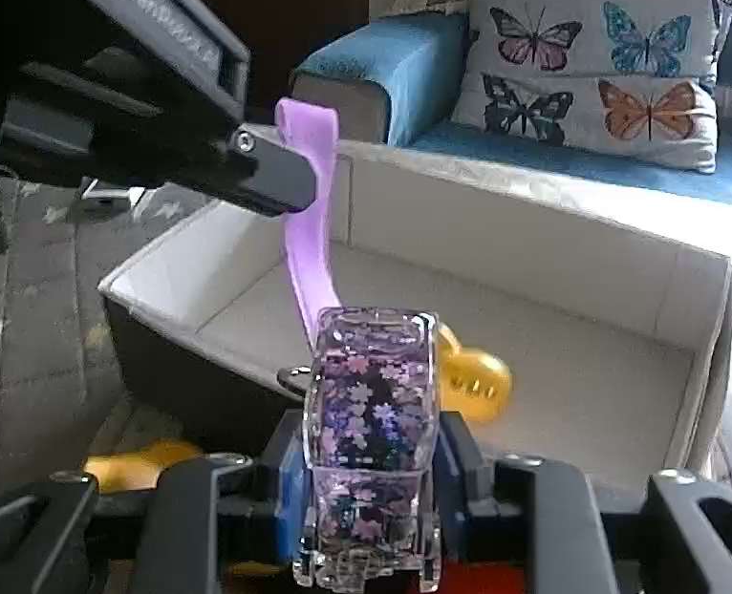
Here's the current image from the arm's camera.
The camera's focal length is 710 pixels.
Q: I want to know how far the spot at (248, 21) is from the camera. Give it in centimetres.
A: Roughly 242 centimetres.
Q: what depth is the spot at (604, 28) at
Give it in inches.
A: About 58 inches from the camera.
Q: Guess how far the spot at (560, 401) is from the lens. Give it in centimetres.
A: It's roughly 36 centimetres from the lens.
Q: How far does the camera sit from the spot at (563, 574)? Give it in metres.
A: Approximately 0.07 metres.
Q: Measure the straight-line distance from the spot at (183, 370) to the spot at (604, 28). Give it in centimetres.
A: My estimate is 145 centimetres.
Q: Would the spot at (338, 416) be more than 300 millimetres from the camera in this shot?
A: No
